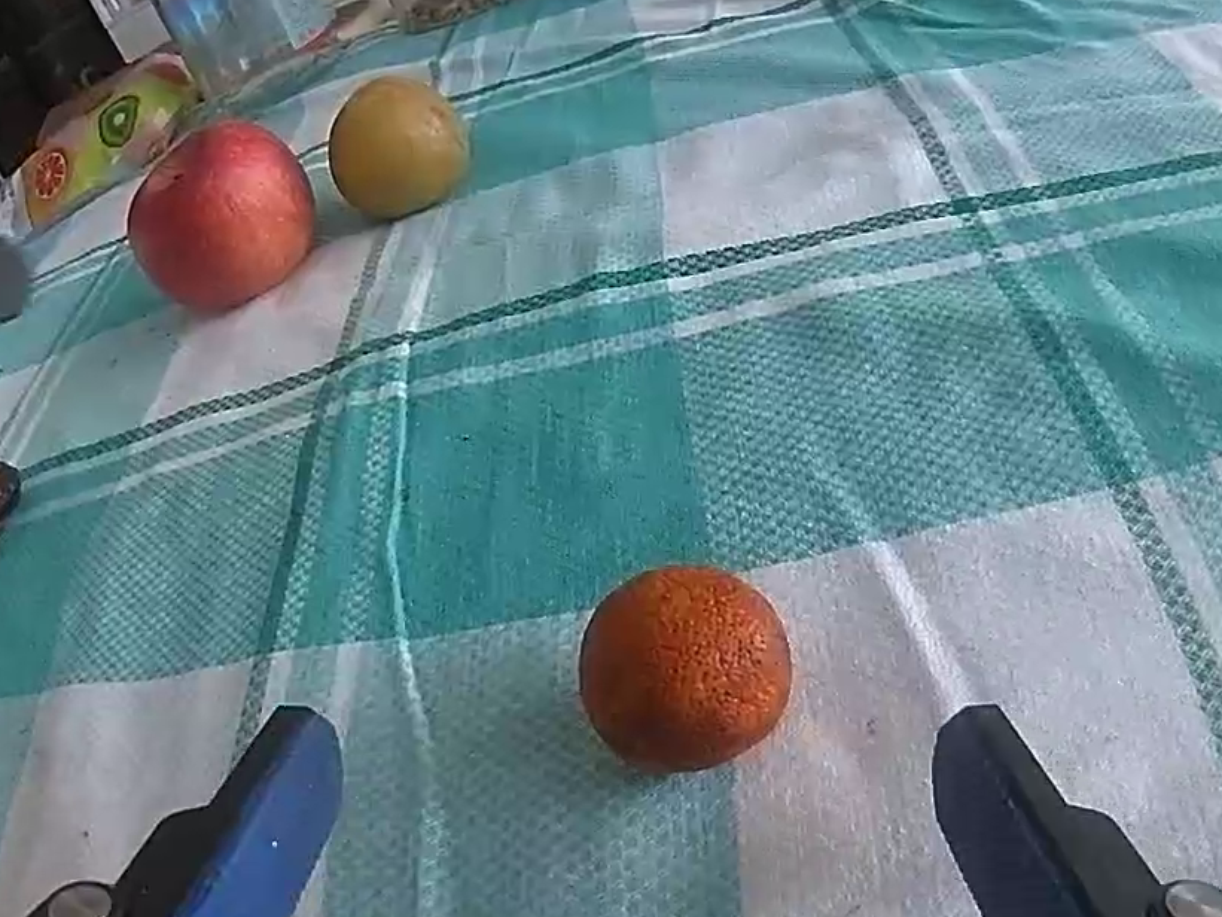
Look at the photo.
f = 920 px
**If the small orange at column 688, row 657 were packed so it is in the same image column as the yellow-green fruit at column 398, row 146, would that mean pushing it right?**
No

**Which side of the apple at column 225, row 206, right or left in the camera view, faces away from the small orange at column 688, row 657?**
Left

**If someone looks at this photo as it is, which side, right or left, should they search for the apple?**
Left

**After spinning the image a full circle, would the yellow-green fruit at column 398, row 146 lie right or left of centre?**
Left

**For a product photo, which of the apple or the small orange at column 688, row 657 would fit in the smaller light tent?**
The small orange

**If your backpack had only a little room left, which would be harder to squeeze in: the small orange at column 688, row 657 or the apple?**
The apple

